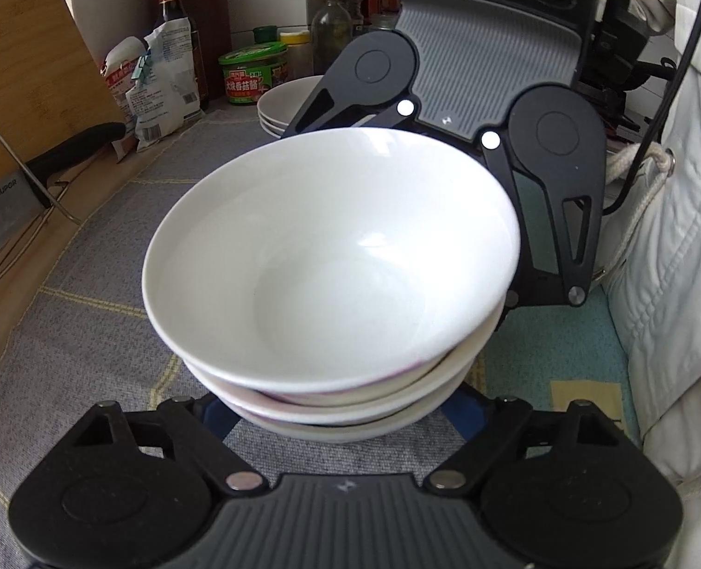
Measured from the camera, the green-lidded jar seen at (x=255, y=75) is 16 inches away.
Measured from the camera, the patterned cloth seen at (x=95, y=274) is 8 inches away.
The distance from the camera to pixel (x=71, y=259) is 8 inches.
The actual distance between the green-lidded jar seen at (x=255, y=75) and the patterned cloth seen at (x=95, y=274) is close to 14 inches.
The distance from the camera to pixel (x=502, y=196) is 3 inches.
